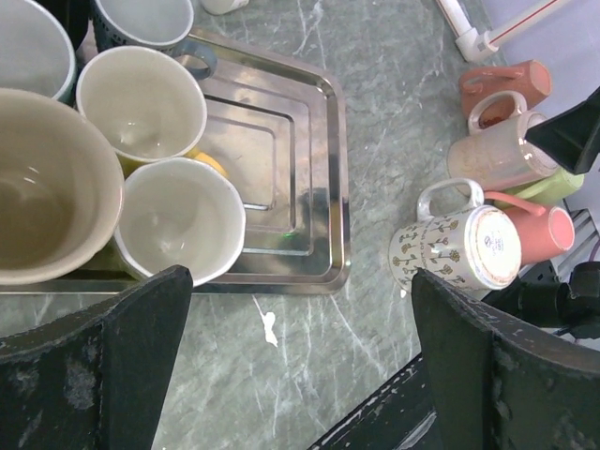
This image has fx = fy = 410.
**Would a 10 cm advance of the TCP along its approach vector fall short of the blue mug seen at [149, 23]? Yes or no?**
Yes

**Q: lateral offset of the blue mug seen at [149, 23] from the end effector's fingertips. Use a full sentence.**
The horizontal offset in the image from the tool tip to the blue mug seen at [149, 23] is 12.7 cm to the left.

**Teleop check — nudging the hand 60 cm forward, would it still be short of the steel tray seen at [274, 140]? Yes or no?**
No

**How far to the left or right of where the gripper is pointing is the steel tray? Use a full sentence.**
The left/right displacement of the steel tray relative to the tool tip is 4.1 cm to the left.

